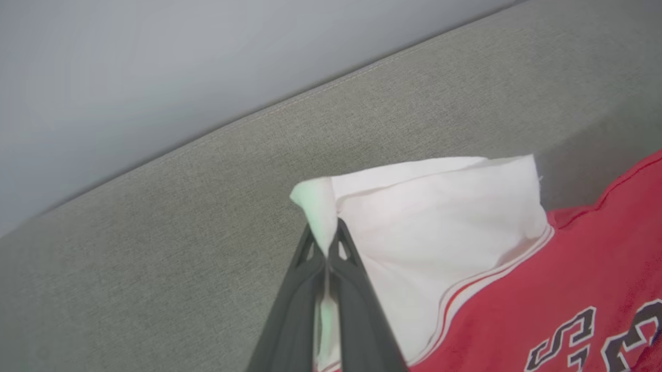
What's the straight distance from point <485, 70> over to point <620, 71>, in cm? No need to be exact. 17
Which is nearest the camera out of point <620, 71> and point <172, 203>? point <172, 203>
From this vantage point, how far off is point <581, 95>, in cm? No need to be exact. 27
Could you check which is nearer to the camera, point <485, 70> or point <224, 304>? point <224, 304>
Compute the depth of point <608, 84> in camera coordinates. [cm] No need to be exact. 28
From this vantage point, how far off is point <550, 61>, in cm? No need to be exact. 28
